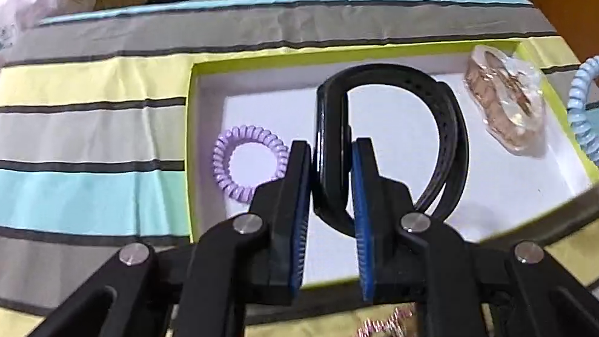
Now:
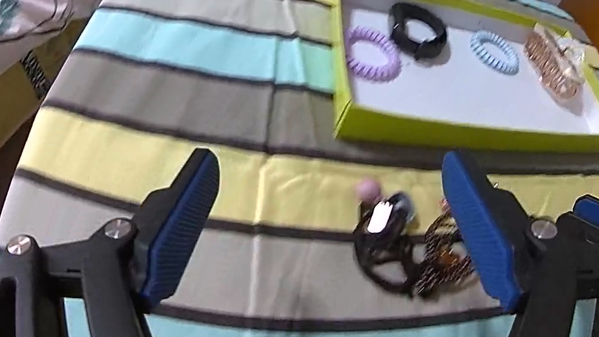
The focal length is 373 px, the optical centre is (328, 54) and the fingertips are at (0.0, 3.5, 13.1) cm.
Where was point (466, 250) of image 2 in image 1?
out of view
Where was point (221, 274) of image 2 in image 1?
out of view
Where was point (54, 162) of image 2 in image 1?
out of view
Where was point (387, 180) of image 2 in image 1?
out of view
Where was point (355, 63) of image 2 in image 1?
[233, 186]
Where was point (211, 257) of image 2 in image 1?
out of view
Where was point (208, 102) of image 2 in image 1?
[79, 273]
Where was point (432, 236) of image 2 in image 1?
out of view
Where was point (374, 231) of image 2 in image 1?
out of view
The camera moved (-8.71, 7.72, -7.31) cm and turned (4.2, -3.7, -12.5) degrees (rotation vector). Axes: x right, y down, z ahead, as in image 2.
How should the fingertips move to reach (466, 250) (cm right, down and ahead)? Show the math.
In image 1: out of view, so can't triangulate
Depth by eye ≈ 19.6 cm
Right of the camera ≈ 8.5 cm
Down from the camera ≈ 12.1 cm
From the fingertips = (right, down, depth) − fingertips = (8.5, 12.1, 19.6) − (0.0, 3.5, 13.1) = (8.5, 8.6, 6.5) cm
Between the fingers? no
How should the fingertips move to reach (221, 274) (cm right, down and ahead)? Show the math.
In image 1: out of view, so can't triangulate
Depth by eye ≈ 15.8 cm
Right of the camera ≈ -5.4 cm
Down from the camera ≈ 11.0 cm
From the fingertips = (right, down, depth) − fingertips = (-5.4, 11.0, 15.8) − (0.0, 3.5, 13.1) = (-5.4, 7.5, 2.7) cm
Between the fingers? no
